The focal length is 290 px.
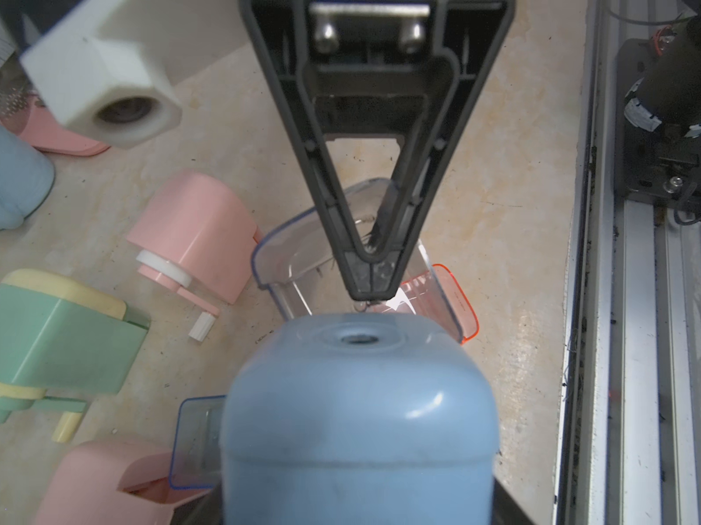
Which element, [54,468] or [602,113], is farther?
[602,113]

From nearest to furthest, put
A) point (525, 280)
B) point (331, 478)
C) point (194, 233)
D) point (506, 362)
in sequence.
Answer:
point (331, 478), point (194, 233), point (506, 362), point (525, 280)

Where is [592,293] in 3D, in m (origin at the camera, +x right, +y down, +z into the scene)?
(0.187, 0.023, 0.229)

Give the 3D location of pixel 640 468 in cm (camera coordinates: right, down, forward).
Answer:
(17.8, 11.9, 17.6)

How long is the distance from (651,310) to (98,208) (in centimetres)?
49.2

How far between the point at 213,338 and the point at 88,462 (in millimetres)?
95

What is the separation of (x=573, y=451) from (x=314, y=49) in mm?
250

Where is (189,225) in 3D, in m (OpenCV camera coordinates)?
(-0.102, -0.021, 0.187)

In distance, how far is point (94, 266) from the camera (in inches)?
10.55

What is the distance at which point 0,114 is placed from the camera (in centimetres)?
34.9

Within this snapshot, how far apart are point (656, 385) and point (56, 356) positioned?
0.384 m

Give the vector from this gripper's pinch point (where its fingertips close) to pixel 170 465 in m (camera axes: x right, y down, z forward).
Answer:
(-0.114, 0.066, 0.087)

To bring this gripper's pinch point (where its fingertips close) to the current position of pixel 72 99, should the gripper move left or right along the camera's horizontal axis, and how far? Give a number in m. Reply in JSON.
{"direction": "left", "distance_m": 0.082}

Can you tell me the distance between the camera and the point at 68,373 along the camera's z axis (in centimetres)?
17.7

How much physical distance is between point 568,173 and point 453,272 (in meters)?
0.150

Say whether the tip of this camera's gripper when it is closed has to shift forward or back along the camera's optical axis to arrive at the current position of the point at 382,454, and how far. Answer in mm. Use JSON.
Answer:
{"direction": "back", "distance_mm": 50}

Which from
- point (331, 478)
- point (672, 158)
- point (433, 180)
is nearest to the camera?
point (331, 478)

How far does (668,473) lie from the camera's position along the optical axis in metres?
0.177

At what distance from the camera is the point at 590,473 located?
0.178 metres

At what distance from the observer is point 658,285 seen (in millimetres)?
227

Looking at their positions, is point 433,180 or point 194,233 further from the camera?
point 194,233

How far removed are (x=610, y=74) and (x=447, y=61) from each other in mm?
370

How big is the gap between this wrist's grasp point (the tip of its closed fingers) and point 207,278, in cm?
15.0

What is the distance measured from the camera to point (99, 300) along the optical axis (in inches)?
7.57

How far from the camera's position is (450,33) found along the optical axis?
0.074 metres

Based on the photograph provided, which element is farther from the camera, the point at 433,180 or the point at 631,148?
the point at 631,148

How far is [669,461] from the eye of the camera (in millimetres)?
178
